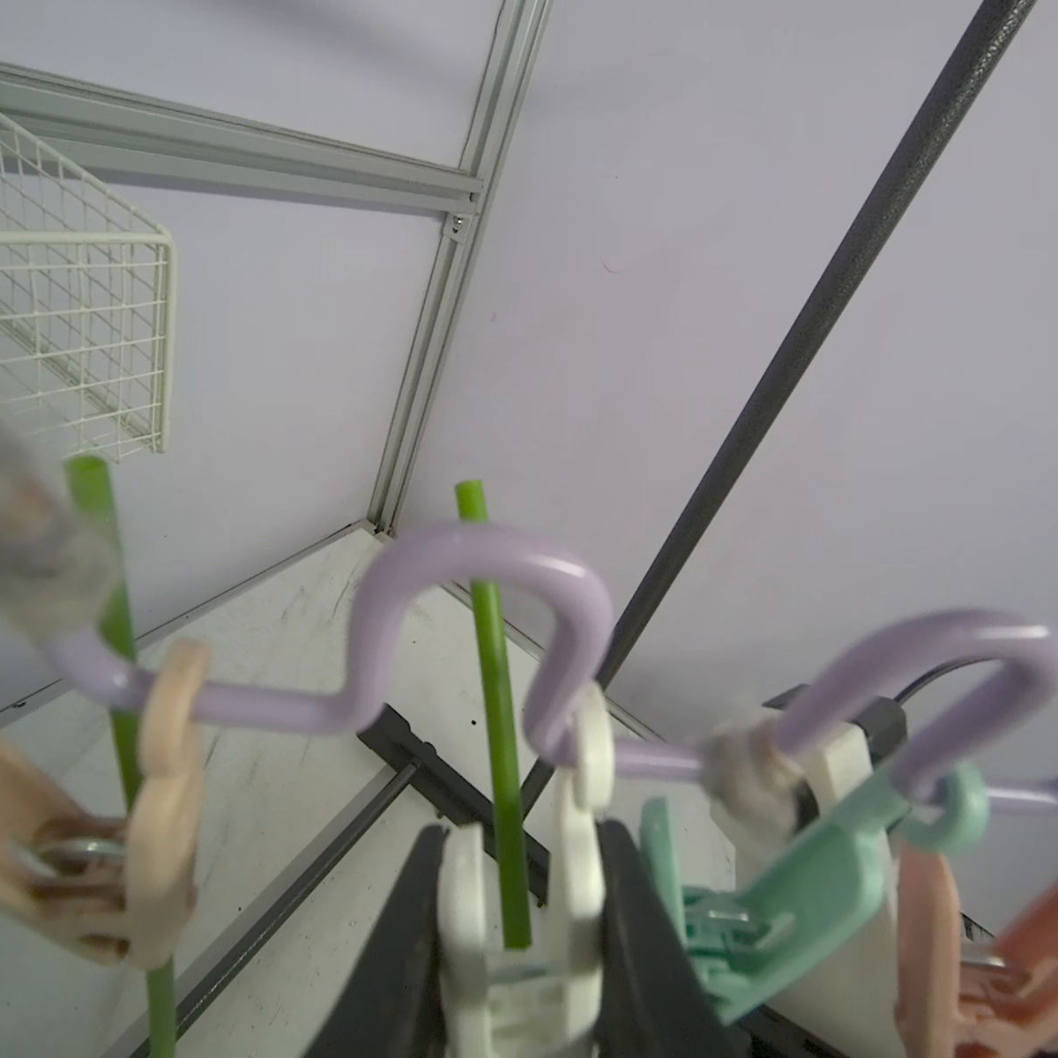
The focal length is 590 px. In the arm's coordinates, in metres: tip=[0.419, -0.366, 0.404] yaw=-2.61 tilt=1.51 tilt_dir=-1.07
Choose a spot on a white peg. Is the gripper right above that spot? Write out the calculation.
White peg: at (577, 807)
Spot straight below the gripper: (527, 857)
Error right in the image ≈ 0.003 m
Error up in the image ≈ -0.002 m
Image right, in the arm's axes = (cos(yaw), sin(yaw)) = (cos(-2.61), sin(-2.61)) = (-0.862, -0.507)
Image up, in the arm's axes = (-sin(yaw), cos(yaw)) = (0.507, -0.862)
Move = error right × image right + error up × image up = 0.003 × (-0.862, -0.507) + (-0.002) × (0.507, -0.862) = (-0.004, 0.000) m
New position = tip + move = (0.419, -0.366) + (-0.004, 0.000) = (0.415, -0.366) m
Length of the move = √((-0.004)² + 0.000²) = 0.004 m
Lined up (within 0.02 m)? 0.004 < 0.02, so yes
